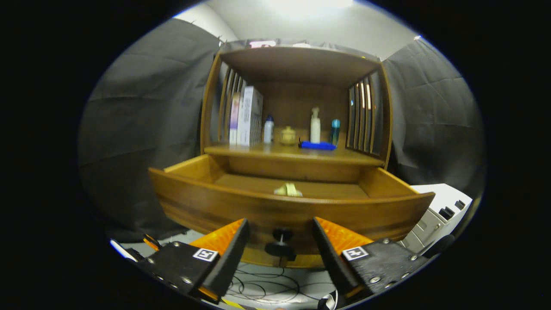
Taking depth into account, the tall white pump bottle at (x=315, y=125) and the surface at (x=208, y=122) are 43.0cm apart.
The small white bottle at (x=268, y=129) and the surface at (x=391, y=105) are 46.4cm apart.
The Euclidean distance from the surface at (x=345, y=150) to the teal bottle at (x=335, y=131) measures 10.3cm.
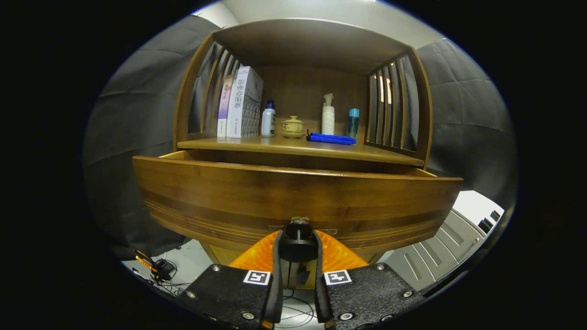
Taking depth into account, the countertop at (x=298, y=149) and the dark round knob at (x=298, y=247) are 17.9cm apart.
The surface at (x=418, y=139) and the surface at (x=375, y=239) are 26.9cm apart.
The Euclidean distance from the surface at (x=309, y=82) to the surface at (x=300, y=116) measures 17.7cm.
